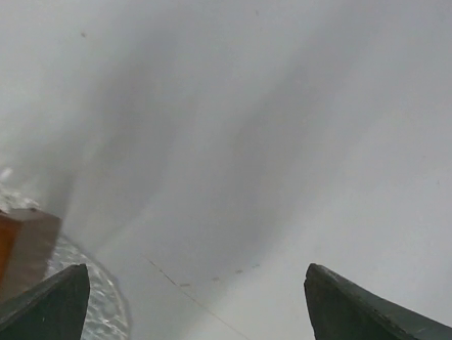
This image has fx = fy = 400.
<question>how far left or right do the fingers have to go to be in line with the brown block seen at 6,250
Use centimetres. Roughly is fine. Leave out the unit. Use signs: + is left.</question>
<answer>8</answer>
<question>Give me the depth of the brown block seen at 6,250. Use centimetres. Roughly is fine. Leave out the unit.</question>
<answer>16</answer>
